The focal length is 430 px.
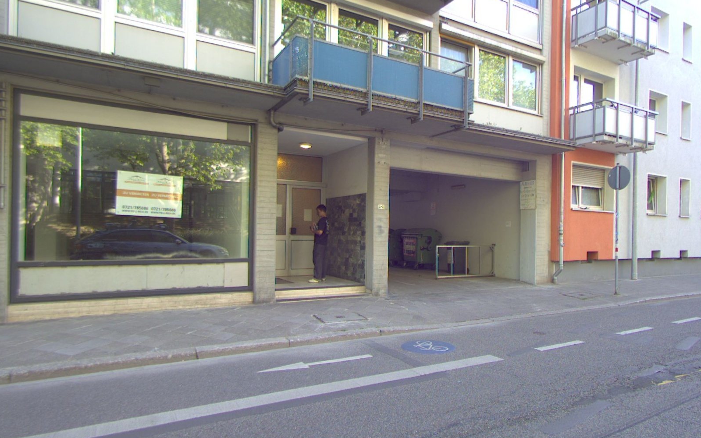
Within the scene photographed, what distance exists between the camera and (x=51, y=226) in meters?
11.2

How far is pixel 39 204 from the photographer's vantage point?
11.1 meters

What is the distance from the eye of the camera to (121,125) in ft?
24.1

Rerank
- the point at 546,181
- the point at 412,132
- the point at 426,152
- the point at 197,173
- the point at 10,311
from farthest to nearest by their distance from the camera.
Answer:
the point at 197,173 > the point at 546,181 > the point at 426,152 > the point at 412,132 > the point at 10,311

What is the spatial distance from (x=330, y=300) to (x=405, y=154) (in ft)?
13.2

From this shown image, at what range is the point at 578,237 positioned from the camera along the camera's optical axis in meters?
12.5

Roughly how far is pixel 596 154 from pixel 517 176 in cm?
288

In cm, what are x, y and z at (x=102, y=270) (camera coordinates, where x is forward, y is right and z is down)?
(722, -402, 80)

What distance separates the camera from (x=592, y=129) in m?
11.5

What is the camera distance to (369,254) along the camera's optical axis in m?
9.44

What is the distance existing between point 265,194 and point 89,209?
14.5 metres

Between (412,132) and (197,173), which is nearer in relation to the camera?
(412,132)

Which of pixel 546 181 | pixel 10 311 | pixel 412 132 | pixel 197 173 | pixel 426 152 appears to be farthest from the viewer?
pixel 197 173

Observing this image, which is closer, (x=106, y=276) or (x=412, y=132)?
(x=106, y=276)

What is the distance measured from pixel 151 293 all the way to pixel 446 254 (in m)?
9.51

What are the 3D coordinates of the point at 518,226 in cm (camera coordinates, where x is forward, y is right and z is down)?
(1232, 489, 19)

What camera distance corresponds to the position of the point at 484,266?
1367cm

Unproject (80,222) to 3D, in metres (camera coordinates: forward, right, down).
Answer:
(19.02, -11.47, 0.14)

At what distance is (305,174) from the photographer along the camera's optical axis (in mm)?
11464

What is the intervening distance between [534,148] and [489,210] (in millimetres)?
2592

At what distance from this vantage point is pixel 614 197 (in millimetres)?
13401

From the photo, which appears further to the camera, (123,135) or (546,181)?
(546,181)

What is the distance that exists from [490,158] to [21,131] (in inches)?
407
